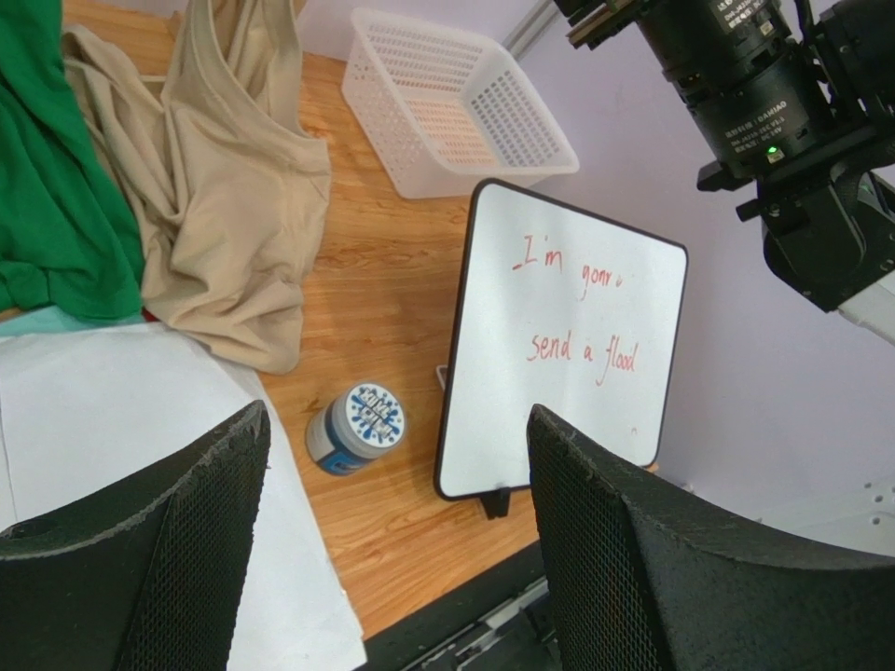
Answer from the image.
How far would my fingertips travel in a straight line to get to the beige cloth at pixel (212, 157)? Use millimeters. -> 444 millimeters
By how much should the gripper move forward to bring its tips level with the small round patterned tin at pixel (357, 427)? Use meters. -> 0.18 meters
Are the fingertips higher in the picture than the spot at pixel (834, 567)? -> yes
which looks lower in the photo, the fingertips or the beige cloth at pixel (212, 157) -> the fingertips
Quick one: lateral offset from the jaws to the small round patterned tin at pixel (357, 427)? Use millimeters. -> 37 millimeters to the left
